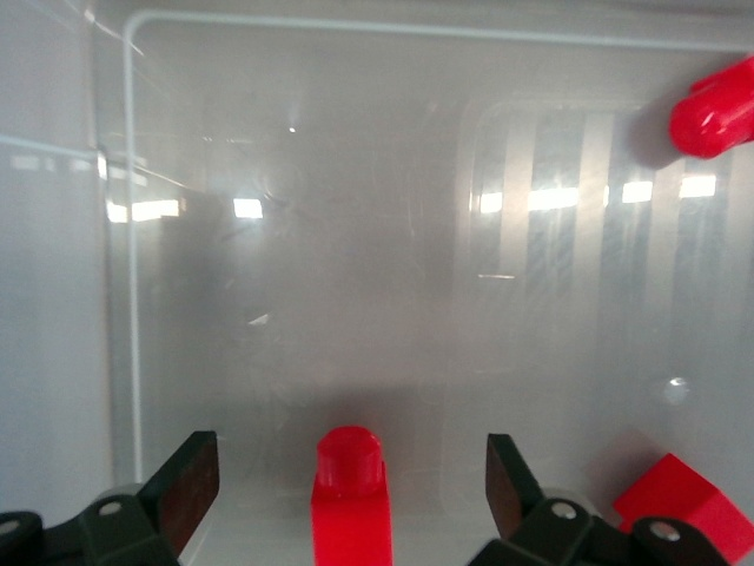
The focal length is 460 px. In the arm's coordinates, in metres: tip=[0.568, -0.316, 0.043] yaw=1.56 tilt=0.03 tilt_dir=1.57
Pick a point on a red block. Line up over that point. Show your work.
Red block: at (351, 495)
Spot straight below the gripper: (353, 434)
Gap right in the picture ~ -0.001 m
Gap up in the picture ~ -0.020 m
Picture right, in the arm's axes = (cos(yaw), sin(yaw)) = (cos(1.56), sin(1.56)) = (0.011, 1.000)
Picture up, in the arm's axes = (-sin(yaw), cos(yaw)) = (-1.000, 0.011)
Move = gap right * picture right + gap up * picture up = -0.001 * (0.011, 1.000) + (-0.020) * (-1.000, 0.011) = (0.020, -0.001) m
Target = tip + move = (0.568, -0.316) + (0.020, -0.001) = (0.588, -0.317) m
Distance to move = sqrt(0.020**2 + (-0.001)**2) = 0.02002 m
Lined up before the move (within 0.02 m)? 0.02002 >= 0.02, so no
